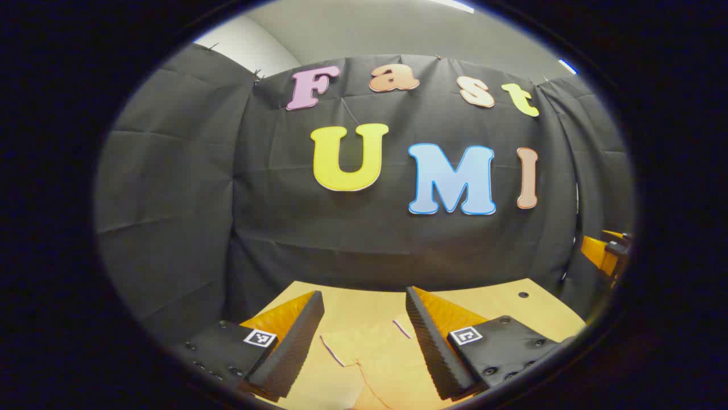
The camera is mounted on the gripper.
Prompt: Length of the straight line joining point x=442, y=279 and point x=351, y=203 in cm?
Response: ~55.8 cm

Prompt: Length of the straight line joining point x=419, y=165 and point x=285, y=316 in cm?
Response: ~72.1 cm

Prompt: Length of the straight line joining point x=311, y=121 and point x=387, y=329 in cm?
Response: ~106.8 cm

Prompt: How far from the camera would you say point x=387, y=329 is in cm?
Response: ~46.6 cm

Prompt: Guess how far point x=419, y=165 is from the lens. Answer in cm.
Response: ~69.6 cm

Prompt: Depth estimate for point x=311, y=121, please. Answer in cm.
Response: ~80.3 cm

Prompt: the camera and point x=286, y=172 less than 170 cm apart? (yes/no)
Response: yes

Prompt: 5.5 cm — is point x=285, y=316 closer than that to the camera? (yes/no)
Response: no

